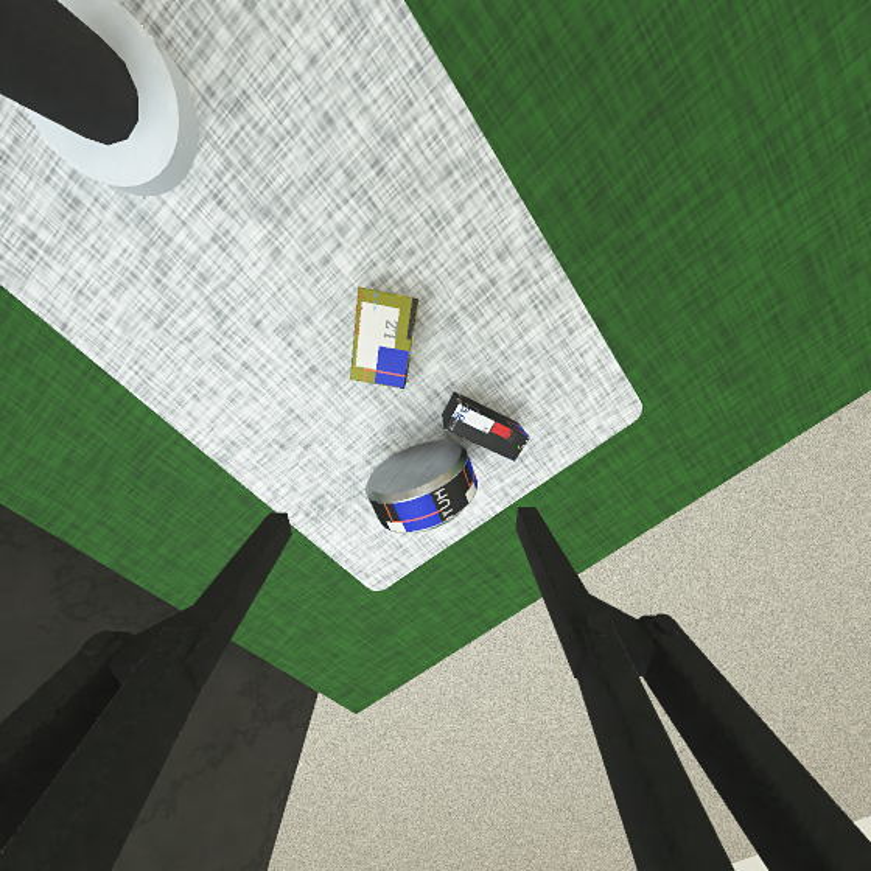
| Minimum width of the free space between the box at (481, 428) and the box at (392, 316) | 4.0 cm |
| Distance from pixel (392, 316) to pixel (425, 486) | 12.0 cm |
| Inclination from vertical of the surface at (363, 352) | 90° |
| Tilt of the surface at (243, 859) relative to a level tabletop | 90° |
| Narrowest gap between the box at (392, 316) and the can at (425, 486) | 5.5 cm |
